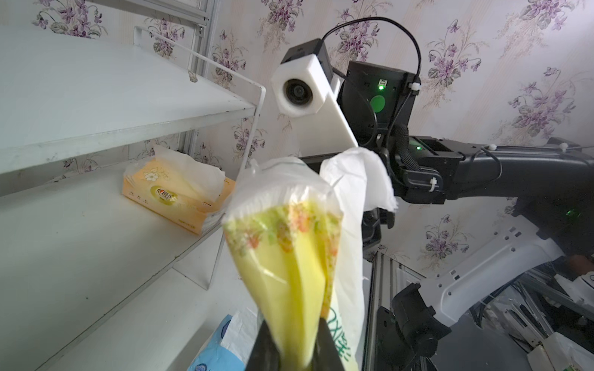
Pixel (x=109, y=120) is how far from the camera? about 16.6 cm
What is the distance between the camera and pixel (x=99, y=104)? about 18.0 cm
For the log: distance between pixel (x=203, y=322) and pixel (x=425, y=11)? about 76.4 cm
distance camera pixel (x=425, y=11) about 58.3 cm
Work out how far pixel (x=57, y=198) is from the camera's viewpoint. about 31.6 cm
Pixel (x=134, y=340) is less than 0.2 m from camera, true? no
